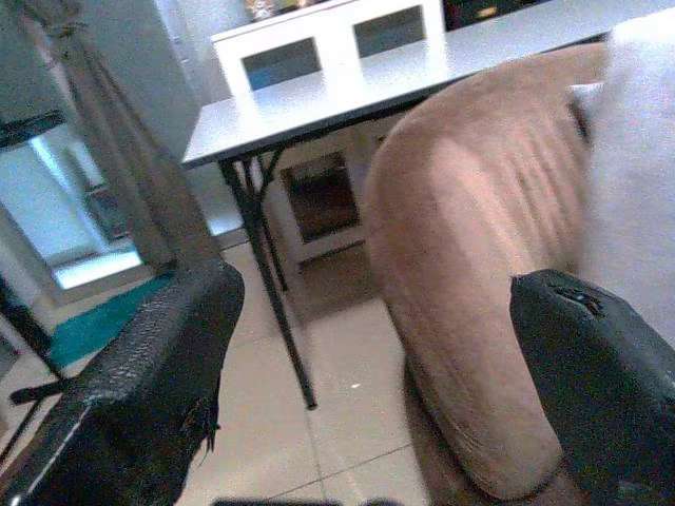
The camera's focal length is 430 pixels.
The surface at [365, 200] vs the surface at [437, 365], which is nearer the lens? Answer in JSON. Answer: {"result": "surface at [437, 365]"}
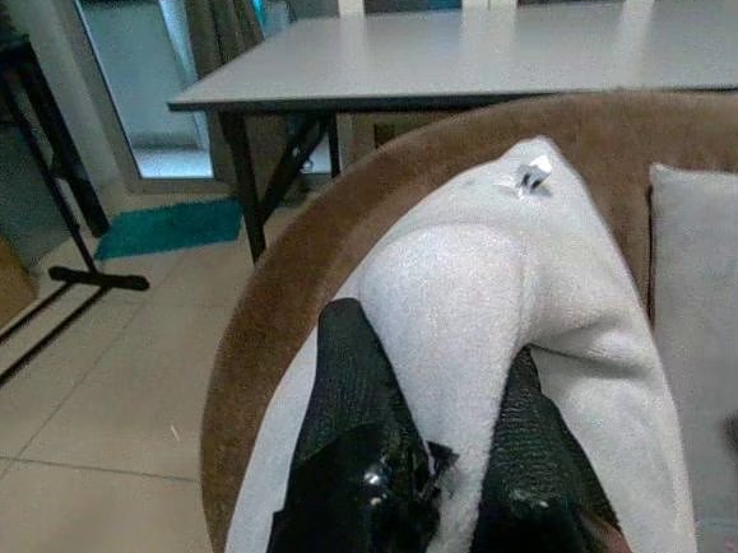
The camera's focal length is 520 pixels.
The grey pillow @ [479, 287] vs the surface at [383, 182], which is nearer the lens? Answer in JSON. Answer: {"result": "grey pillow @ [479, 287]"}
